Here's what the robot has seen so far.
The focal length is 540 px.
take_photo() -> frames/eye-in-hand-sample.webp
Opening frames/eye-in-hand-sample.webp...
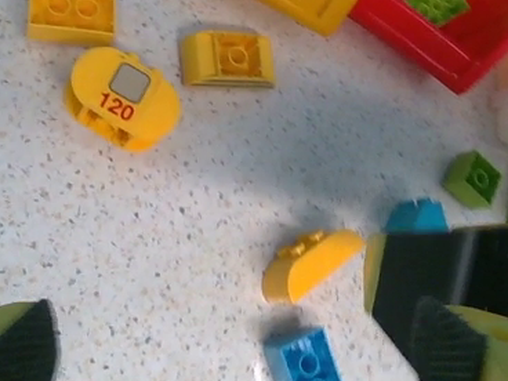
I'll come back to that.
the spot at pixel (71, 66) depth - 30.5 cm
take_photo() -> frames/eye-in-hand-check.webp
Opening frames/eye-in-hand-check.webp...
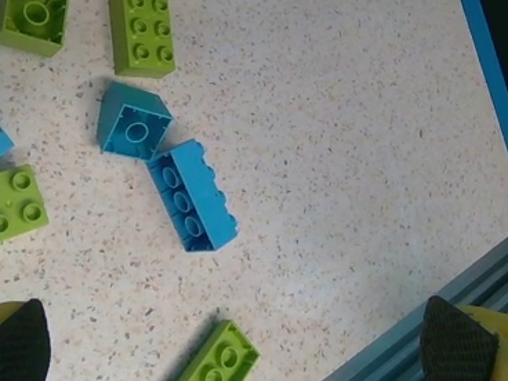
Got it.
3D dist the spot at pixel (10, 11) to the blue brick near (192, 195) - 13.8 cm
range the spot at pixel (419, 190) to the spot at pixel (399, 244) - 6.2 cm
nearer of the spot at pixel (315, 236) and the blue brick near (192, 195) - the blue brick near (192, 195)
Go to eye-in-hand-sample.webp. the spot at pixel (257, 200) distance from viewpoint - 34.6 cm
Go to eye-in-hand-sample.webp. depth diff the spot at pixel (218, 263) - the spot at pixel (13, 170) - 4.5 cm
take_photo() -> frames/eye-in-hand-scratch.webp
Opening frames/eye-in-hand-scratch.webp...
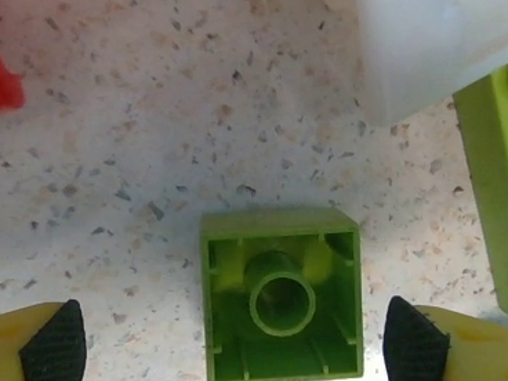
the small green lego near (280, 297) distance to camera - 12.0 cm
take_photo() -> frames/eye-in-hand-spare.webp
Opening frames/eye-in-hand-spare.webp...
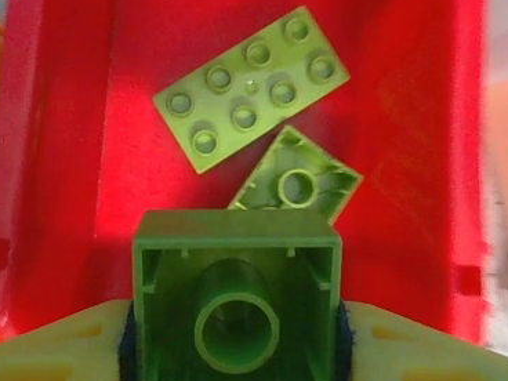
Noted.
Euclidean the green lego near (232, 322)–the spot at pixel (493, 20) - 14.3 cm
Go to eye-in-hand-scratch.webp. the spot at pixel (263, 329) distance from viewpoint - 11.1 cm
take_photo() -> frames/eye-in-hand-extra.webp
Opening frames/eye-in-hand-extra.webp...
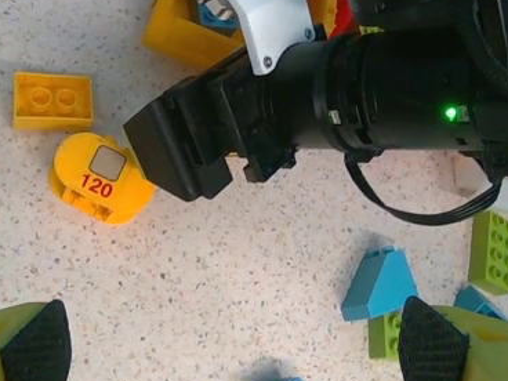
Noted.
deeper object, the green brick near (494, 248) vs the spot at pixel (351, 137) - the green brick near (494, 248)
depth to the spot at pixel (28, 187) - 32.9 cm
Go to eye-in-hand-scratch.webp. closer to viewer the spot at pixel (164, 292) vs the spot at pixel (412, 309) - the spot at pixel (412, 309)
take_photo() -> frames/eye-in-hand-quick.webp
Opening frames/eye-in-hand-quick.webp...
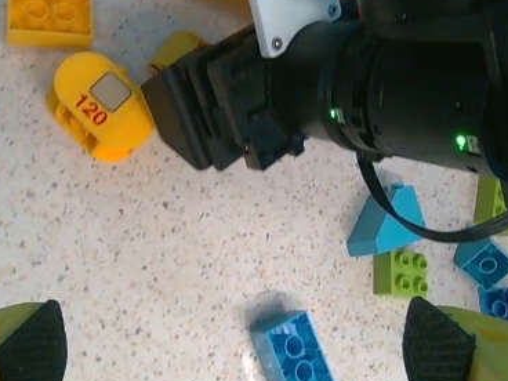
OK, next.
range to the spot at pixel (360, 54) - 21.4 cm
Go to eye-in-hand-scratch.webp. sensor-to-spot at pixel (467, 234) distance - 13.5 cm
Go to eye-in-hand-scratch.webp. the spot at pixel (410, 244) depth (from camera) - 13.5 cm
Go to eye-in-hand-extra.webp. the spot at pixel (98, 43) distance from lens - 37.8 cm
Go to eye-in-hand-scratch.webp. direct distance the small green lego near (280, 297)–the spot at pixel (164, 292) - 2.9 cm
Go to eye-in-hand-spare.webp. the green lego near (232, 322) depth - 9.9 cm
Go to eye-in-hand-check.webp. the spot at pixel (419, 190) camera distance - 50.0 cm
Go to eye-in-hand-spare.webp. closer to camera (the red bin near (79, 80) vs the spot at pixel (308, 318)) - the spot at pixel (308, 318)
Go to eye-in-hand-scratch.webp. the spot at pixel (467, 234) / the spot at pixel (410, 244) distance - 1.4 cm
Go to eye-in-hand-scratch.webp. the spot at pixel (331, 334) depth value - 11.8 cm
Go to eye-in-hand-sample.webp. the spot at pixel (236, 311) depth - 32.8 cm
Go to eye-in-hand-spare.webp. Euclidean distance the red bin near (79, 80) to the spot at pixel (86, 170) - 3.2 cm
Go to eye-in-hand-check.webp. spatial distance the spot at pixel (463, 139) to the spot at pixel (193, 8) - 33.5 cm
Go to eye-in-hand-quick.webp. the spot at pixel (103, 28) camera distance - 33.3 cm
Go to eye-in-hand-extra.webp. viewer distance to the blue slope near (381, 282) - 39.0 cm
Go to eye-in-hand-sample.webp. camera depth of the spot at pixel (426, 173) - 41.5 cm
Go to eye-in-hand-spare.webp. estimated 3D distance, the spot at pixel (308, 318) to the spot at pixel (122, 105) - 12.9 cm
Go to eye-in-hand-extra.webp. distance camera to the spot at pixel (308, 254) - 40.6 cm
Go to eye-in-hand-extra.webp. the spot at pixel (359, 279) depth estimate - 40.8 cm
